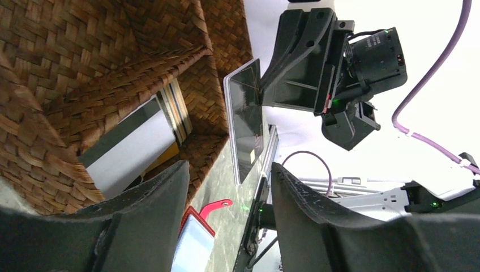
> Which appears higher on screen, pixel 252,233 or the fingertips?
the fingertips
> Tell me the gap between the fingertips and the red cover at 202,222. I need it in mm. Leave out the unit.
246
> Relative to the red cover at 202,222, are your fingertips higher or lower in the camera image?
higher
